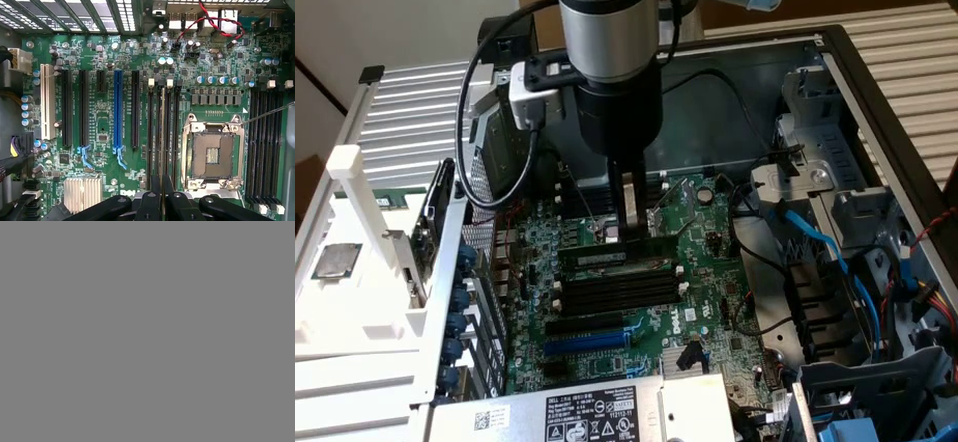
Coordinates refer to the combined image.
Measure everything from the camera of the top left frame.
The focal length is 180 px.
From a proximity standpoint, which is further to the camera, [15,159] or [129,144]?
[129,144]

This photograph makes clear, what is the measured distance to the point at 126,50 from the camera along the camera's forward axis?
217 millimetres

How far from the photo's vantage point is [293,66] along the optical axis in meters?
0.216

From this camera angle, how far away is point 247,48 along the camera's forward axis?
218 mm

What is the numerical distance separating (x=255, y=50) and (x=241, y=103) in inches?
2.59

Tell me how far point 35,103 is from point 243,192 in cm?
28.3

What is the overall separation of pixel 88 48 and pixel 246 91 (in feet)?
0.649

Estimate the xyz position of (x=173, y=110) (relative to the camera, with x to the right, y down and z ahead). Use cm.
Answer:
(3.2, -0.3, 21.9)

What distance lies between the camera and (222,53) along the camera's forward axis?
21.6cm

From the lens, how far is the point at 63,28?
0.666 feet

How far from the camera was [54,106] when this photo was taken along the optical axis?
21.6 centimetres

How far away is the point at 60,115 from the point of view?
0.722ft

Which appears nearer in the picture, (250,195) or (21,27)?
(21,27)

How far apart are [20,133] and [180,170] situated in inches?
7.55

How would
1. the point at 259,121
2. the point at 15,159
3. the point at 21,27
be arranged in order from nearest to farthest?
the point at 15,159 < the point at 21,27 < the point at 259,121

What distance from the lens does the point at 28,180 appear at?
0.224m

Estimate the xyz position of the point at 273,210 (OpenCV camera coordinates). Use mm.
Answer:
(162, 126, 229)
